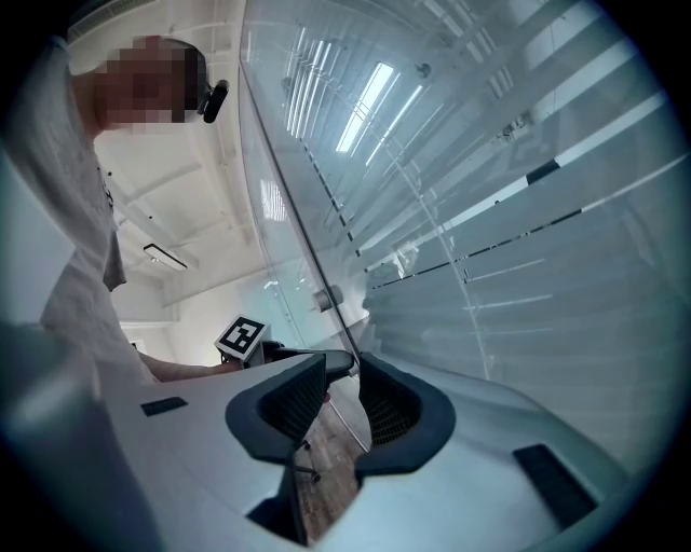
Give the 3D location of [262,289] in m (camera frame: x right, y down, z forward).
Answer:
(-2.199, 0.421, 4.110)

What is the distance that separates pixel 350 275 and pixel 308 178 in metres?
0.191

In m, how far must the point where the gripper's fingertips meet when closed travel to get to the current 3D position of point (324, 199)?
0.220

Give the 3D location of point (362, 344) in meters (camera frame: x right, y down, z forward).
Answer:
(0.027, 0.109, 0.238)

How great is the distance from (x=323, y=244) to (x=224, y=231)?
3.894 meters

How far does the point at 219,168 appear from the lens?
5.829 ft

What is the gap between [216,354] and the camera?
3.185m

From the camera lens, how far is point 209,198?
2.245m

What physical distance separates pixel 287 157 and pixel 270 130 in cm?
10.9

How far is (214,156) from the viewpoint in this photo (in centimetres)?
155.2

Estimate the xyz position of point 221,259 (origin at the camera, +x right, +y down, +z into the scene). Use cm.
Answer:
(-341.2, -40.6, 390.7)

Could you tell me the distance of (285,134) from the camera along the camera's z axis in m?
0.279

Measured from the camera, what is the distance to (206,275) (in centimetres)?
364.9

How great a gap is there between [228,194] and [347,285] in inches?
129.10

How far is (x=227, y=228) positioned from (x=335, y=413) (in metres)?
3.830

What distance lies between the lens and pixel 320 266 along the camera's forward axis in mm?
248

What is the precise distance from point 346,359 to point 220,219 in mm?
3891

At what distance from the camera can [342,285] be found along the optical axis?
251mm

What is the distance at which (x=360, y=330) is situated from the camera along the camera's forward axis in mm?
240
